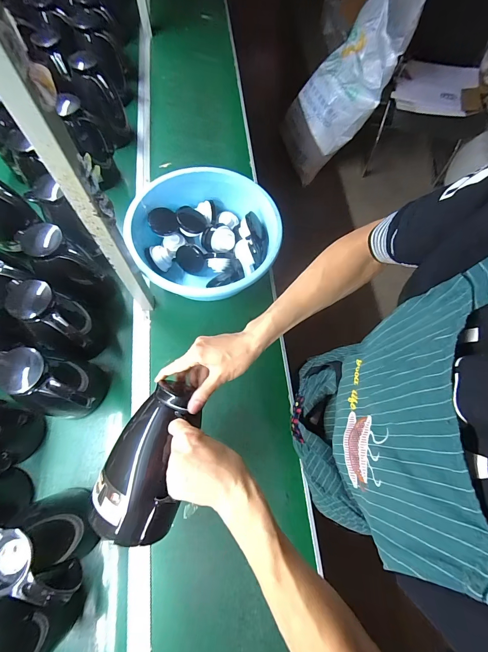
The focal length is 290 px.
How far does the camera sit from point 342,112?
5.605 feet

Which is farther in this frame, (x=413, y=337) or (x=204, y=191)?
(x=204, y=191)

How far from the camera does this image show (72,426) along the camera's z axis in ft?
2.212

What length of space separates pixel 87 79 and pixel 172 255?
53.7cm

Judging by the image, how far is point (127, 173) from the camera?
3.285 ft

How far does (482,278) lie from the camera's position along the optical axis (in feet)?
0.728

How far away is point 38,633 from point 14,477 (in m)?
0.272

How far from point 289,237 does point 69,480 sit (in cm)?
208.5

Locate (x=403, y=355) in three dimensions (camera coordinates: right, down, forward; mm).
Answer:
(160, 30, 296)

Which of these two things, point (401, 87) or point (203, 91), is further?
point (401, 87)

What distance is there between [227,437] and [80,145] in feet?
2.897

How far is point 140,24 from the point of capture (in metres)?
1.134

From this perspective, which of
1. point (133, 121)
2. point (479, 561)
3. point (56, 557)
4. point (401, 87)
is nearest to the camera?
point (479, 561)

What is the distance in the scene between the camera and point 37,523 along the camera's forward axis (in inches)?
18.97

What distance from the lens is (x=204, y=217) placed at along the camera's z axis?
0.806 metres

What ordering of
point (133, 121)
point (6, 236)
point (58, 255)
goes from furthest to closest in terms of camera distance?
point (133, 121) → point (6, 236) → point (58, 255)

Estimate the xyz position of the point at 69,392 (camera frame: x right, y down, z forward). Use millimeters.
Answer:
(-309, 118, 520)

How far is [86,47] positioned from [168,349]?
941 mm

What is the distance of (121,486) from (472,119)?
7.778 feet

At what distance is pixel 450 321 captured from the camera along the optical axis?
0.243m

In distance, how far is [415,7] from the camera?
1.492m

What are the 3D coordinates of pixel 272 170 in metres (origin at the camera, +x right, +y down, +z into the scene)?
(0.186, -0.999, 1.891)

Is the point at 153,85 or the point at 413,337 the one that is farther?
the point at 153,85
